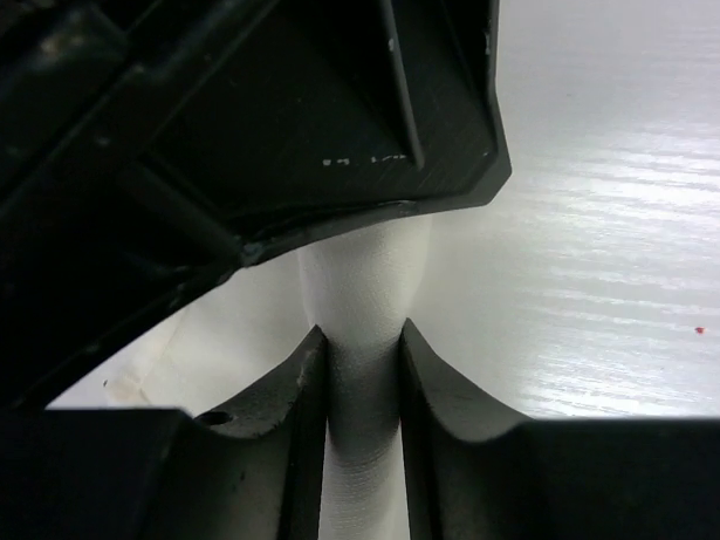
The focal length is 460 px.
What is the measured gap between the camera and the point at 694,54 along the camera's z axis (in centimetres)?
12.6

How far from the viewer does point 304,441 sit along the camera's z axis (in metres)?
0.082

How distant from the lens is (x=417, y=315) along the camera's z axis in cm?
15.2

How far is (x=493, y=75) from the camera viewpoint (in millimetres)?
90

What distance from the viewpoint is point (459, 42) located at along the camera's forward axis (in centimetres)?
8.3

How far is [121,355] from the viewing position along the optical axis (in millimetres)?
185

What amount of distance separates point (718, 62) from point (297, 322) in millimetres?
148

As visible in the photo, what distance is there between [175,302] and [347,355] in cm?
8.0

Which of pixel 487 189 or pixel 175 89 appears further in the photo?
pixel 487 189

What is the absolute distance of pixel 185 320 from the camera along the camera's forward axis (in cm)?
17.5

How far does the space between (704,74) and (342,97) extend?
0.383 feet

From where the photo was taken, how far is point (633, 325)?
0.134 m

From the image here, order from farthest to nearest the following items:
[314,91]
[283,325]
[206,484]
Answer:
1. [283,325]
2. [314,91]
3. [206,484]

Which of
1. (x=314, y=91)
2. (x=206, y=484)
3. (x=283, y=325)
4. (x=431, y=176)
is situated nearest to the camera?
(x=206, y=484)

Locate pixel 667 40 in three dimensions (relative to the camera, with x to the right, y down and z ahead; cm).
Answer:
(8.7, -6.5, 12.7)

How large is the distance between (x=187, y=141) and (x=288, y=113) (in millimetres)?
15

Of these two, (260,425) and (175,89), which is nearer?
(175,89)

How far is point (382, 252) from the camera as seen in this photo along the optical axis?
135 mm

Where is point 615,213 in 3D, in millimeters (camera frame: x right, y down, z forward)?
(76, -17, 134)

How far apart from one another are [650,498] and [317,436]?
0.264 ft

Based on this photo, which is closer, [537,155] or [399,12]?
[399,12]

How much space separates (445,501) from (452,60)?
0.240 feet

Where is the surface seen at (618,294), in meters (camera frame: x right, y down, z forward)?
(0.077, 0.007, 0.135)
